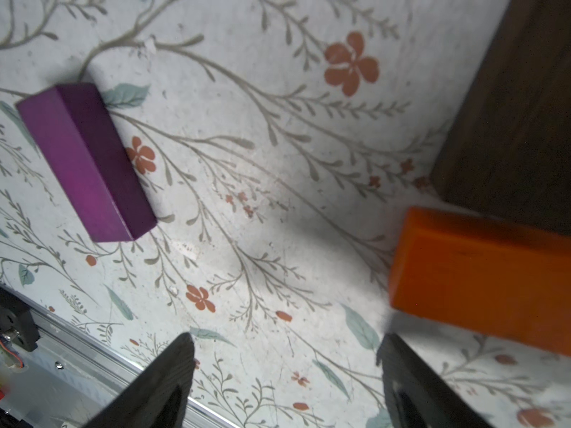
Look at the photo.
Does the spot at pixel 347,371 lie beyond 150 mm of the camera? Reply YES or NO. NO
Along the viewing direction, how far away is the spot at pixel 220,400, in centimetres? 18.0 cm
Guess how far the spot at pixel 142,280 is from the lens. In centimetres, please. 14.4 cm
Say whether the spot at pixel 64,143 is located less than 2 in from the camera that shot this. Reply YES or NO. NO
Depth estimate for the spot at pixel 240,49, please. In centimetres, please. 7.2 cm
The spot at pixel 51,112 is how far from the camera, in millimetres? 88 mm
